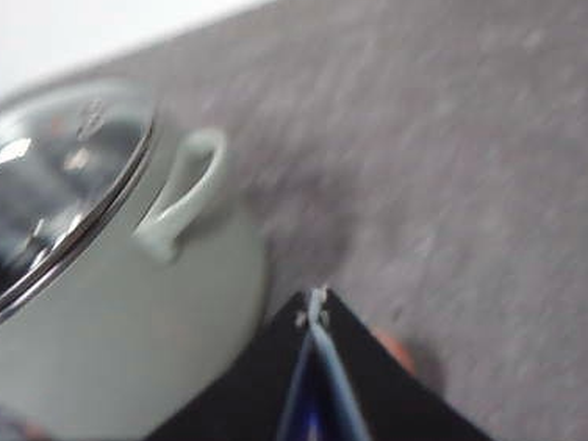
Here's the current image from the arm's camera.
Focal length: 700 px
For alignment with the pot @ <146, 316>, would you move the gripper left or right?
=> left
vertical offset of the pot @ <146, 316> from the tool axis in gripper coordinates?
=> 4.3 inches down
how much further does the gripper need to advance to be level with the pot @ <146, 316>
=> 6.6 inches
